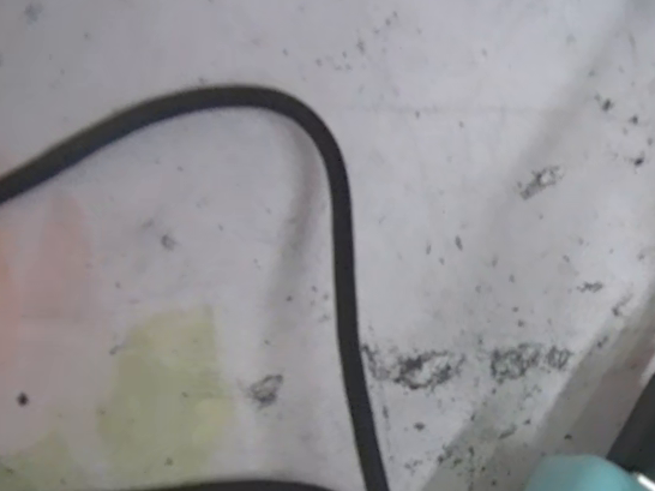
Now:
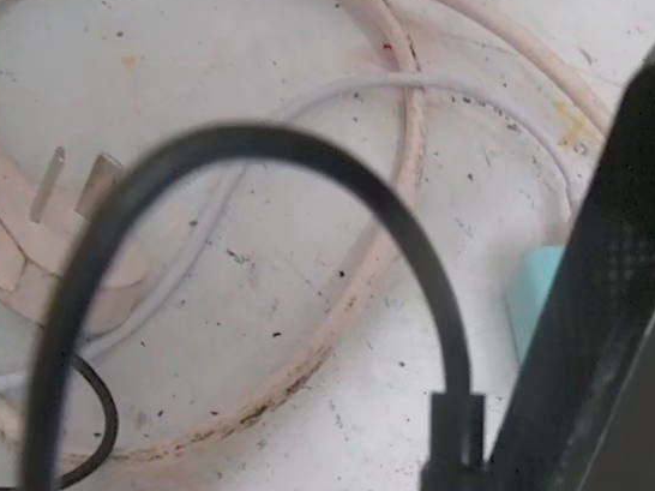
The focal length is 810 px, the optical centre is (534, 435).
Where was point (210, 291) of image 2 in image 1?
out of view
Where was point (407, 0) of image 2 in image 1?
out of view
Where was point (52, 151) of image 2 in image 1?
out of view
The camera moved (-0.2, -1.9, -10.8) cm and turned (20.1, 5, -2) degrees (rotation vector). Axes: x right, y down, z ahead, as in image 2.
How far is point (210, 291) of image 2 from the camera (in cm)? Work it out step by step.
Match in image 1: out of view, so can't triangulate
Depth ≈ 23.3 cm
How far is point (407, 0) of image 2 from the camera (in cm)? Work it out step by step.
Match in image 1: out of view, so can't triangulate
Depth ≈ 29.3 cm
